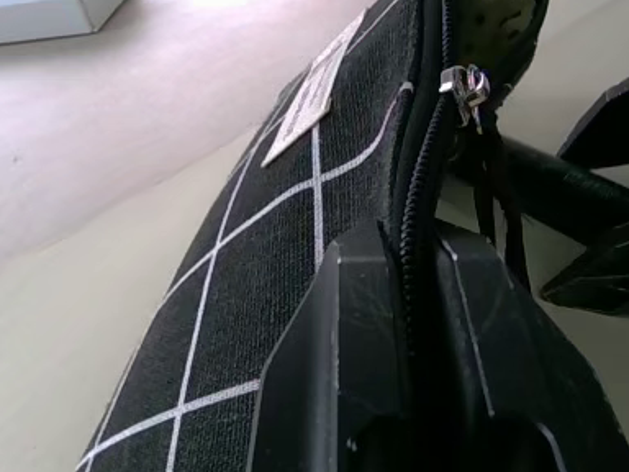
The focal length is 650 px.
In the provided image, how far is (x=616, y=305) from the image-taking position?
0.16 metres

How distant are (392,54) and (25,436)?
13.8 cm

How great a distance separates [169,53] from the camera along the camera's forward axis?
351 mm

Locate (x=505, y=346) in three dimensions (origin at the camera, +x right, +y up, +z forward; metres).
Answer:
(0.019, -0.011, 0.065)

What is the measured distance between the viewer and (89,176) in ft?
0.88

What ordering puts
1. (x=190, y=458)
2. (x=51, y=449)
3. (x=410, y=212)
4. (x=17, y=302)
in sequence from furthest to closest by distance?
(x=17, y=302), (x=51, y=449), (x=190, y=458), (x=410, y=212)

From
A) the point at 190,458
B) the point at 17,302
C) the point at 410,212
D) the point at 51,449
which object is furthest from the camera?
the point at 17,302

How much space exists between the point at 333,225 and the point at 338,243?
0.111 ft

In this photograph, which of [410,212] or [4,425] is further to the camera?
[4,425]

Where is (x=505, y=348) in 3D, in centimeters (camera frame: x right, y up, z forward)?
(1.9, -1.1, 6.5)

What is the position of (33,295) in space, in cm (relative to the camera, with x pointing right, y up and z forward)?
(-9.3, -2.0, 22.0)

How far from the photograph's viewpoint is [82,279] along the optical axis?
0.725 feet

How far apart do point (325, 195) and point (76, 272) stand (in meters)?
0.13

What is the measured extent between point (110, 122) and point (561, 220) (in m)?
0.21

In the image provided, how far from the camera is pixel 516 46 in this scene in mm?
154

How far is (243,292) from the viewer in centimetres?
12.8

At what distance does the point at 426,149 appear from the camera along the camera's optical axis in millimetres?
97

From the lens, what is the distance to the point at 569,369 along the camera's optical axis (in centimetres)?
6.5

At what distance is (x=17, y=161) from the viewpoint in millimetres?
289

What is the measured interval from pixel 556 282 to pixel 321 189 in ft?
0.26

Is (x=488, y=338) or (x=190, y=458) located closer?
(x=488, y=338)

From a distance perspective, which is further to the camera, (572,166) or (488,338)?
(572,166)

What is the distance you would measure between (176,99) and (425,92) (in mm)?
220
